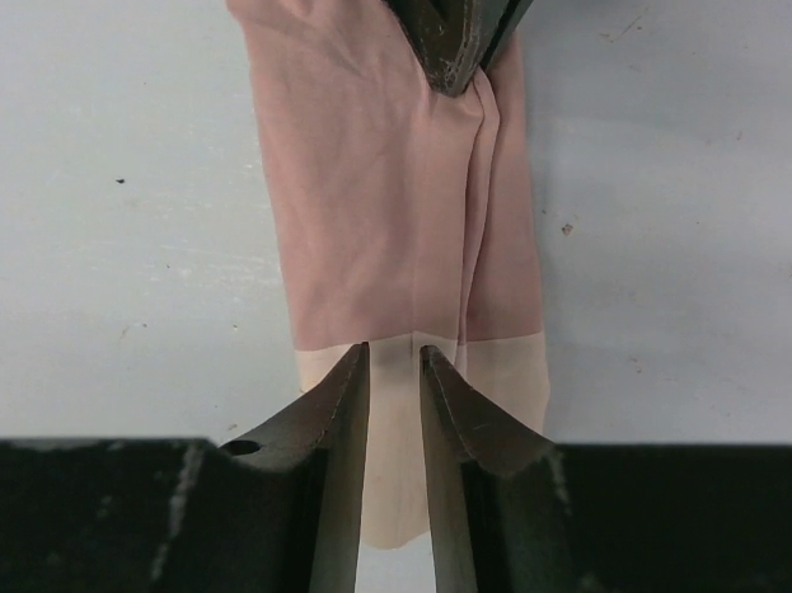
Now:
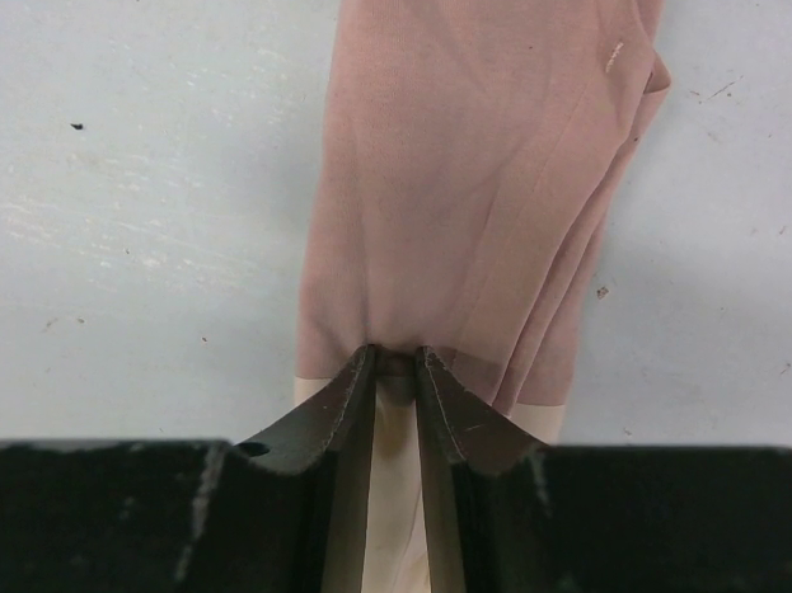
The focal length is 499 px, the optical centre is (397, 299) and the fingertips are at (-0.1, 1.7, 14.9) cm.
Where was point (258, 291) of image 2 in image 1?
[268, 280]
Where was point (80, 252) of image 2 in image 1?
[136, 272]
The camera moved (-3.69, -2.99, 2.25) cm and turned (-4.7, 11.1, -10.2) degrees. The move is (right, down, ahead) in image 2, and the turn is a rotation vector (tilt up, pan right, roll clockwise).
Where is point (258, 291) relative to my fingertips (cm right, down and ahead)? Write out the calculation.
In image 1: (268, 280)
Lens distortion: small
Without the rotation = (268, 280) rotated by (4.7, -11.1, 10.2) degrees = (167, 202)
Shift in x = 167 − 258 = -91 px
Pixels from centre = 167 − 397 = -230 px
Depth = (focal length × move right − pixels from centre × move ahead) / shift = (499 × (-3.69) − (-230) × 2.25) / (-91) = (-1841.31 − (-517.5)) / (-91) = -1323.81 / (-91) = 14.5 cm
Right of the camera = (x − centre x) × depth / focal length = (258 − 397) × 14.5 / 499 = -4.0 cm
Down from the camera = (y − centre y) × depth / focal length = (291 − 299) × 14.5 / 499 = -0.2 cm
From the fingertips = (right, down, depth) − fingertips = (-4.0, -0.2, 14.5) − (-0.1, 1.7, 14.9) = (-3.9, -1.9, -0.4) cm
Would the fingertips close on that exact spot? maybe
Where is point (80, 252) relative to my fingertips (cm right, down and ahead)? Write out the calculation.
In image 1: (136, 272)
Lens distortion: small
Without the rotation = (136, 272) rotated by (4.7, -11.1, 10.2) degrees = (8, 162)
Shift in y = 162 − 252 = -90 px
Pixels from centre = 162 − 299 = -137 px
Depth = (focal length × move down − pixels from centre × move ahead) / shift = (499 × (-2.99) − (-137) × 2.25) / (-90) = (-1492.01 − (-308.25)) / (-90) = -1183.76 / (-90) = 13.2 cm
Right of the camera = (x − centre x) × depth / focal length = (80 − 397) × 13.2 / 499 = -8.4 cm
Down from the camera = (y − centre y) × depth / focal length = (252 − 299) × 13.2 / 499 = -1.2 cm
From the fingertips = (right, down, depth) − fingertips = (-8.4, -1.2, 13.2) − (-0.1, 1.7, 14.9) = (-8.3, -2.9, -1.7) cm
Would the fingertips close on that exact spot? no
